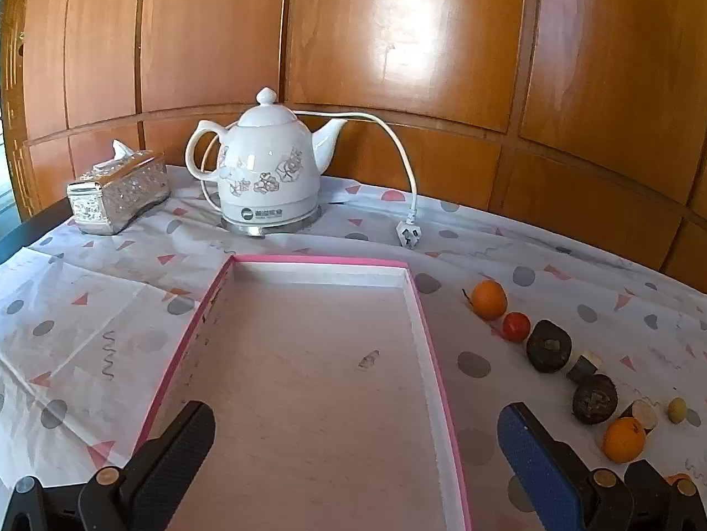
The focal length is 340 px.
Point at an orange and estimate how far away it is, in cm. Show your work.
Position in the image: (489, 297)
Opposite edges: (482, 281), (495, 319)
Span in pixels = √((495 − 482)² + (319 − 281)²) = 40 px
True span ≈ 4.0 cm
Distance from the camera = focal length × true span ÷ span in pixels = 340 × 4.0 ÷ 40 = 34.0 cm
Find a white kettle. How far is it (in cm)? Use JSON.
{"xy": [270, 160], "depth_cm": 38.9}
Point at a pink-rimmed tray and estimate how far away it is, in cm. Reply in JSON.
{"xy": [329, 493], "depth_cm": 17.9}
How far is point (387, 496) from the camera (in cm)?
17.9
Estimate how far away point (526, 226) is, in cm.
49.4
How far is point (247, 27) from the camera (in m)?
0.430
